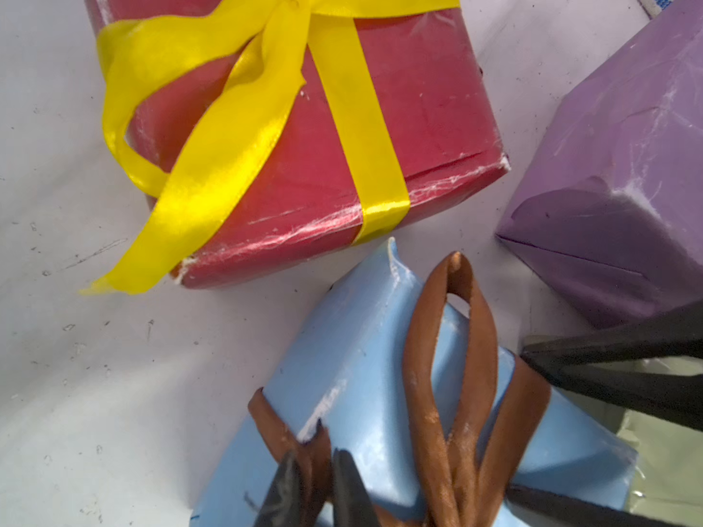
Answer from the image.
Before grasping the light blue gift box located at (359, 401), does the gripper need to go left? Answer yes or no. no
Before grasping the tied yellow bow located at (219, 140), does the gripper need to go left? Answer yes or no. yes
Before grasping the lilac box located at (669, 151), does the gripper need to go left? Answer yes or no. no
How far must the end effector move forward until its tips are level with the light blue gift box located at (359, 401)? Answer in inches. For the fingertips to be even with the light blue gift box located at (359, 401), the arm must advance 0.5 inches.
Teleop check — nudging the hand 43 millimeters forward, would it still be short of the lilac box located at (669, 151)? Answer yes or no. yes
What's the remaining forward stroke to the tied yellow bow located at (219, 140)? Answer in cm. Along the tool axis, the tied yellow bow located at (219, 140) sits beyond the tool tip by 3.1 centimeters.
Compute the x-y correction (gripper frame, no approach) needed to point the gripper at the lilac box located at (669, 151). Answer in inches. The sideways and vertical offset from the gripper's axis to the lilac box located at (669, 151) is 6.2 inches to the right and 2.9 inches up.
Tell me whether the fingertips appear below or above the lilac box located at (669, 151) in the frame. In the frame, the fingertips are below the lilac box located at (669, 151).
